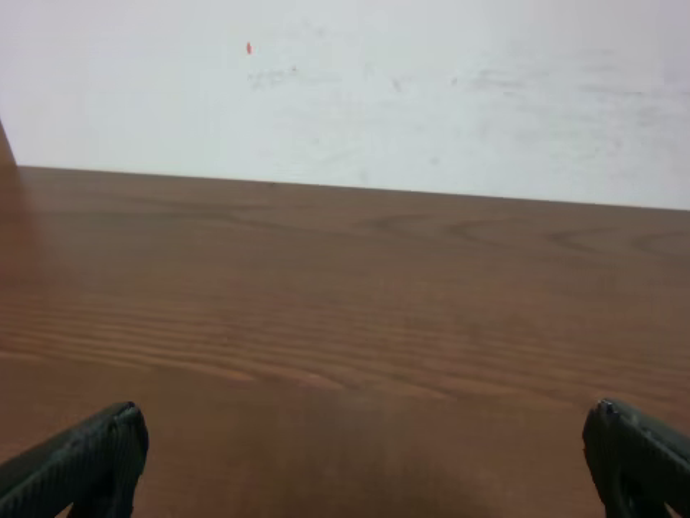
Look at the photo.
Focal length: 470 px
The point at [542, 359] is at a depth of 34.3 centimetres.
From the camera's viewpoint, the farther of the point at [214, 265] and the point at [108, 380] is the point at [214, 265].
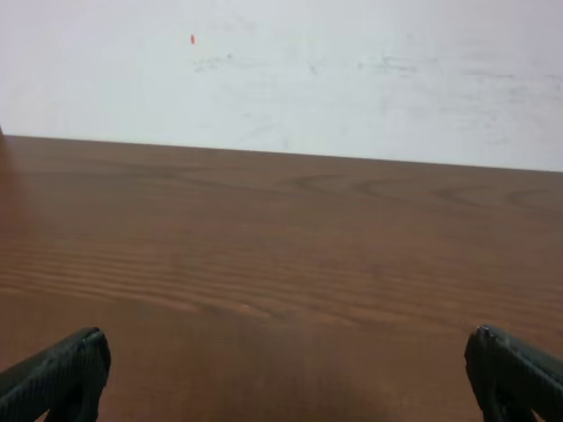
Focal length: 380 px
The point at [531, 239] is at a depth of 42.2 centimetres.
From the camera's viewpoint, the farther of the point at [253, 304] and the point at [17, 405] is the point at [253, 304].
